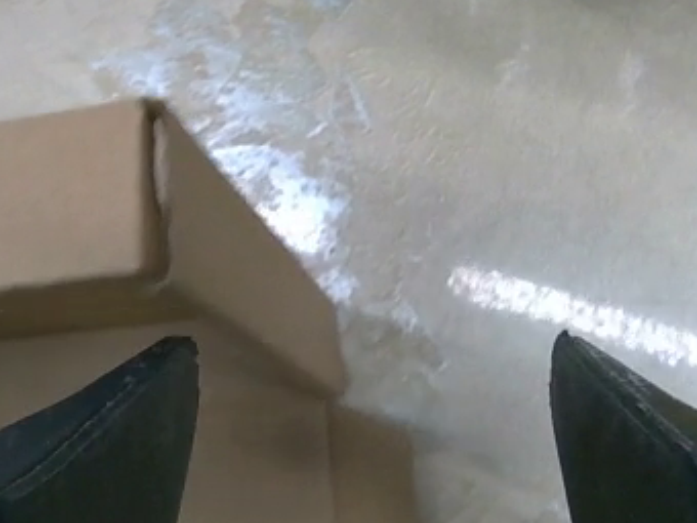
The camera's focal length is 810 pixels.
### Distance of pixel x=454, y=294 from the lens?
Along the camera's viewing axis, pixel x=454, y=294 is 24.7 cm out.

### Looking at this photo, what's the depth of pixel x=601, y=204?
The z-distance from the camera to pixel x=601, y=204 is 24.4 cm.

### What's the distance from my viewpoint to pixel x=208, y=513?
By my estimate, pixel x=208, y=513 is 24.9 cm from the camera.

### Along the viewing direction, how far away is pixel x=54, y=179?
Looking through the camera, pixel x=54, y=179 is about 12.7 cm away.

### Length of the straight line joining pixel x=454, y=294 and pixel x=85, y=370?
The 3D distance between pixel x=454, y=294 and pixel x=85, y=370 comes to 11.8 cm.

### Say the depth of pixel x=363, y=437.
Looking through the camera, pixel x=363, y=437 is about 24.5 cm away.

### I'd like the distance from the camera to pixel x=85, y=370.
Seen from the camera, pixel x=85, y=370 lies at a depth of 25.7 cm.

